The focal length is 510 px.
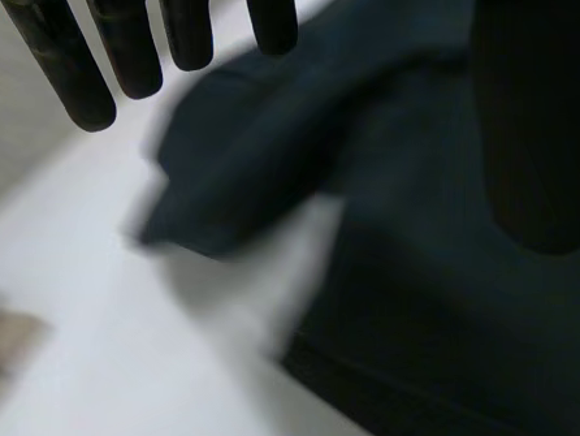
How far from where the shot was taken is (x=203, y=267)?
346mm

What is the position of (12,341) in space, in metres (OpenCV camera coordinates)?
(-0.211, 0.094, 0.382)

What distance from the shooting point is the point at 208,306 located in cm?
31.8

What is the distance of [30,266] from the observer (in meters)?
0.48

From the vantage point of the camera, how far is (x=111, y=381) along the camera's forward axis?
31.5 centimetres

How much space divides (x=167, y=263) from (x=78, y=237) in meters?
0.15

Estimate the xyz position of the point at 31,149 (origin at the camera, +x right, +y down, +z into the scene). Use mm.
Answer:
(-361, -97, 698)

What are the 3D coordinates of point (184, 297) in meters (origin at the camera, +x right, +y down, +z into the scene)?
(-0.070, 0.052, 0.336)

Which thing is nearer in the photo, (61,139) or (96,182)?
(96,182)

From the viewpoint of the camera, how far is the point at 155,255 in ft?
1.26

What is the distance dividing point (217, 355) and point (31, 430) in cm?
13.7

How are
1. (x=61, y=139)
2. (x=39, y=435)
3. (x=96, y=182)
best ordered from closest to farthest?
(x=39, y=435), (x=96, y=182), (x=61, y=139)

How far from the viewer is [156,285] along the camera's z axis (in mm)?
359

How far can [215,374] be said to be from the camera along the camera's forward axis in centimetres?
28.1

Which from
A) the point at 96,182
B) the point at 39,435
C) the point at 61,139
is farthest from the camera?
the point at 61,139

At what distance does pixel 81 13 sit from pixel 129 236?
0.41 m

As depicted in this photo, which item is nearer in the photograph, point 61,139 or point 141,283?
point 141,283

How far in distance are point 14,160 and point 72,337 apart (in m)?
0.43

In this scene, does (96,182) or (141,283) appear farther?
(96,182)

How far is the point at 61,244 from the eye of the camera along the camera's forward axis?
18.77 inches

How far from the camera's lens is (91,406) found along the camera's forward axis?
308 mm

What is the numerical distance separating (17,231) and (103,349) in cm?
30.2

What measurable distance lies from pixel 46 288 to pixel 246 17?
0.41 meters
